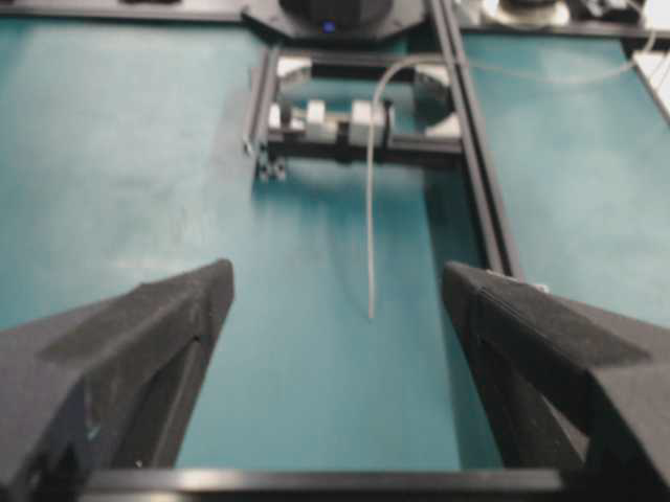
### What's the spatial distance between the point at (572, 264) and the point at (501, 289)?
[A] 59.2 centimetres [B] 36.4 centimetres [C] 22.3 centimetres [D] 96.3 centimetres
B

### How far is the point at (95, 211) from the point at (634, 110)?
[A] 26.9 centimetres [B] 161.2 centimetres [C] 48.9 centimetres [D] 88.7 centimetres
C

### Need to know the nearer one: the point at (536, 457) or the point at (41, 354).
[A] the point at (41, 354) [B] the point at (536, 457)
A

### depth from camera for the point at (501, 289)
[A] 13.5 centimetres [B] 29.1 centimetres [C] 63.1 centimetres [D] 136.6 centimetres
A

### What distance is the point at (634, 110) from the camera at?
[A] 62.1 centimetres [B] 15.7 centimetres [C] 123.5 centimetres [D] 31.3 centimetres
A

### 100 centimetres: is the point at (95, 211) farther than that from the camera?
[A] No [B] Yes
A

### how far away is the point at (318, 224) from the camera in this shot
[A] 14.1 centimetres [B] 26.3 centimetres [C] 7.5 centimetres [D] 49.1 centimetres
D

